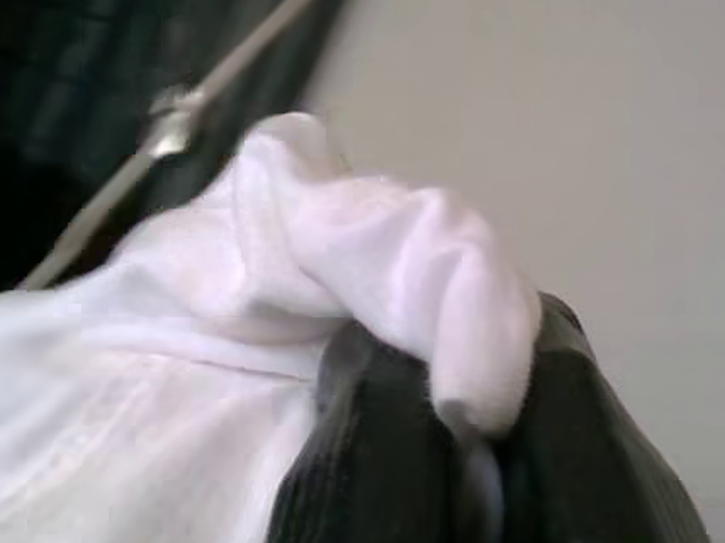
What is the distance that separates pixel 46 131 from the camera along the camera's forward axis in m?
0.97

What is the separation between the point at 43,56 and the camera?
3.101 feet

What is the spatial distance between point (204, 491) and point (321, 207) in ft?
0.13

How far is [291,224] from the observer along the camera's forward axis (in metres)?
0.09

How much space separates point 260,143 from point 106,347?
4.6cm

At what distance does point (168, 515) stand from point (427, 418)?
43mm

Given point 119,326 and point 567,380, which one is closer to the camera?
point 567,380

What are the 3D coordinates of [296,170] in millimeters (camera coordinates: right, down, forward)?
(-9, -14, 95)

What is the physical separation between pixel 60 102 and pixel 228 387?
95.7 cm

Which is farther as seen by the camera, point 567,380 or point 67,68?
point 67,68

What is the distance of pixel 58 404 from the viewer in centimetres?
11.6

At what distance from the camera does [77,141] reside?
95.4cm

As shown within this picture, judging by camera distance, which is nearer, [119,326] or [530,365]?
[530,365]

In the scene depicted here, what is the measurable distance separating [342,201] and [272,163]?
0.68 inches

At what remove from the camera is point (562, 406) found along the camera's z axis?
0.06 metres

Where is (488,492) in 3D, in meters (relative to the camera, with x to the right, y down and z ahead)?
(0.012, 0.021, 0.065)

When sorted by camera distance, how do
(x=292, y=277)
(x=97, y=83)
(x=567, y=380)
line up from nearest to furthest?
(x=567, y=380), (x=292, y=277), (x=97, y=83)

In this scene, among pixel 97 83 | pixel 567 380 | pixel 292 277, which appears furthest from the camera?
pixel 97 83

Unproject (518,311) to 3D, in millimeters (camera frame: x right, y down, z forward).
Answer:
(15, 4, 66)

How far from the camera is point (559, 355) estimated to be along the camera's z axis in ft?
0.22

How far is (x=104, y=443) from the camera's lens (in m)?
0.10

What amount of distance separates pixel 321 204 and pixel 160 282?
3.8cm

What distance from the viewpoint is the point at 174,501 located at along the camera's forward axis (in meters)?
0.09
